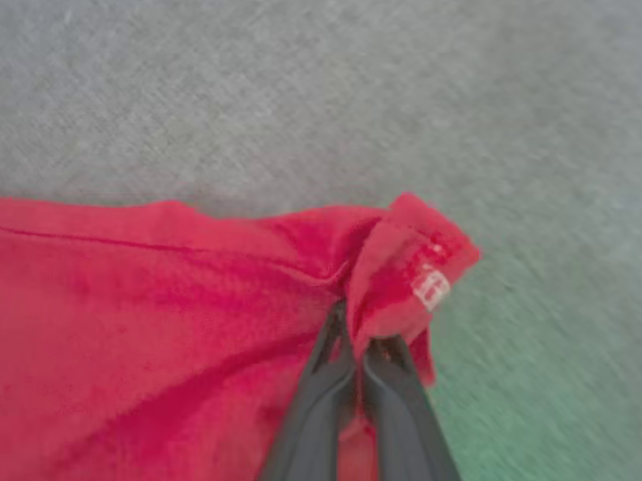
Query: Tell me the distance from the viewpoint to the spot at (538, 265). Roughly is fine.
Result: 11 centimeters.
Query: Tell me the distance from the viewpoint to the spot at (528, 474). Roughly is fine.
Result: 11 centimeters.
Query: Tell me the distance from the viewpoint to the spot at (127, 474). Roughly is fine.
Result: 11 centimeters.
Query: Tell me the distance from the viewpoint to the spot at (404, 163). Roughly is fine.
Result: 12 centimeters.
Query: Tell me the distance from the viewpoint to the spot at (632, 108). Roughly is fine.
Result: 11 centimeters.
